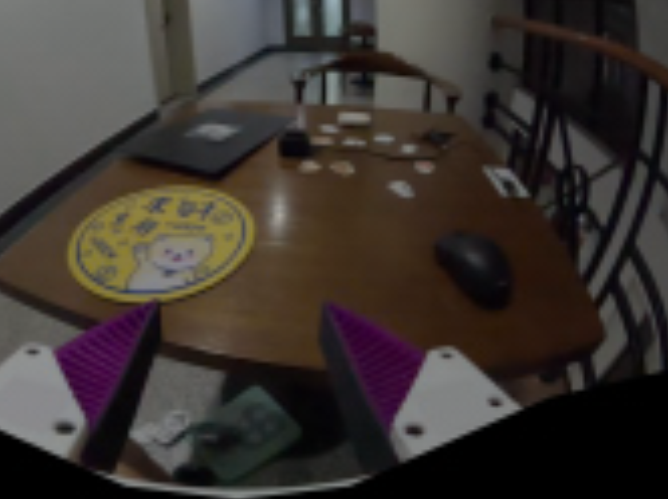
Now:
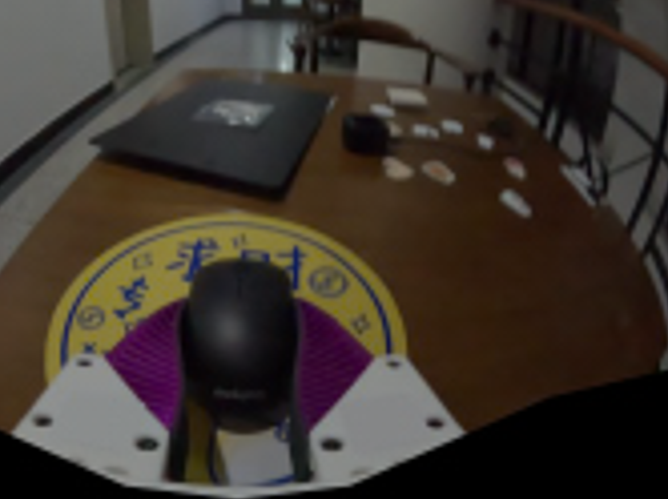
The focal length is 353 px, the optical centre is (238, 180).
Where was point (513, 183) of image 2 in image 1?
[411, 176]
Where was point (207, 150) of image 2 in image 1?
[184, 154]
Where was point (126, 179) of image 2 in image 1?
[134, 169]
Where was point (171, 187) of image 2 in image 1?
[158, 174]
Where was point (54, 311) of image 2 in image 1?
[79, 225]
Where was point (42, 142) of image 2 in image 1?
[89, 162]
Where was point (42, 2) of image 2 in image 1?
[90, 35]
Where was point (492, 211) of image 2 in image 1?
[371, 192]
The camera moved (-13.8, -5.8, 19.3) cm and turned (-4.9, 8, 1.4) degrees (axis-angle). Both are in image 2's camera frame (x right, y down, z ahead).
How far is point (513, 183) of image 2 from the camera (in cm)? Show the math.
In image 1: (411, 176)
Lens distortion: too large to triangulate
Depth ≈ 32.6 cm
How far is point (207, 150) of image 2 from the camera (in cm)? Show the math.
In image 1: (184, 154)
Lens distortion: small
Without the rotation = (184, 154) rotated by (4.9, -8, -1.4) degrees = (130, 124)
Shift in x = 130 − 207 = -77 px
Pixels from centre = 130 − 238 = -108 px
Depth = (focal length × move right − pixels from centre × move ahead) ÷ shift = (353 × (-13.8) − (-108) × 19.3) ÷ (-77) = (-4871.4 − (-2084.4)) ÷ (-77) = -2787 ÷ (-77) = 36.2 cm
